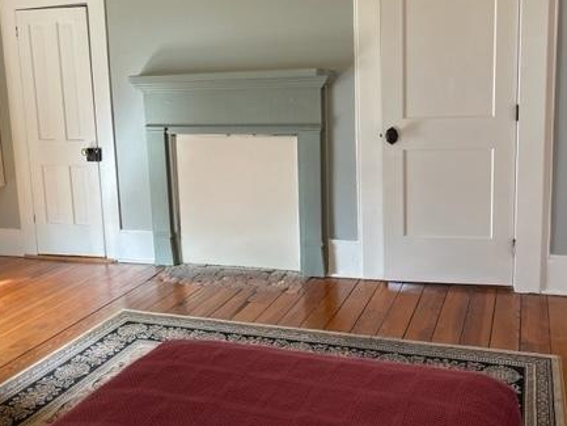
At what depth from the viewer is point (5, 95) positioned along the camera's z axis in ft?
15.1

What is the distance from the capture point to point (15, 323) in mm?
3455

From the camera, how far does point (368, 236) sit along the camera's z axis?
12.7 feet

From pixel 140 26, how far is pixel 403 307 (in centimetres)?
248

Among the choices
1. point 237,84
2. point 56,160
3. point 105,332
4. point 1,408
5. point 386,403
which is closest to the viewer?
point 386,403

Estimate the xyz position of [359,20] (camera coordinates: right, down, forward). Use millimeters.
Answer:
(446, -1130, 3603)

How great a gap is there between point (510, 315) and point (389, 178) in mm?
1020

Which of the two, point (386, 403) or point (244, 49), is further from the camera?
point (244, 49)

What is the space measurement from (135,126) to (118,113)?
0.51 ft

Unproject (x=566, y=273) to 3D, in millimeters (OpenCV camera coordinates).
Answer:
(1606, 341, 3524)

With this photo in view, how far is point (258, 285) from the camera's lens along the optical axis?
389 cm

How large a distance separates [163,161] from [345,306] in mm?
1604

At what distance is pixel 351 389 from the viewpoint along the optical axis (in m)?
1.60

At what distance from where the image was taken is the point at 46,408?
254 cm

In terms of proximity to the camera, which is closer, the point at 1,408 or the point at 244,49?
the point at 1,408

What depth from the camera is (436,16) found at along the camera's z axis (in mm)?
3428

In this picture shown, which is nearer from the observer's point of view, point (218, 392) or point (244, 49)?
point (218, 392)

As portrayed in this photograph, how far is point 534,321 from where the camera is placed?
3.19 meters

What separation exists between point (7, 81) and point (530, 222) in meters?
3.71

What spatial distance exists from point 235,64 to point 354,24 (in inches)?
32.0

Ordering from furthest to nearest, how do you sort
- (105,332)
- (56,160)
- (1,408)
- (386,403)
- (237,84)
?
(56,160)
(237,84)
(105,332)
(1,408)
(386,403)

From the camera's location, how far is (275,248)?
410 cm

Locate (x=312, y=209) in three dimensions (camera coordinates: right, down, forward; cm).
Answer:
(18, -3, 391)
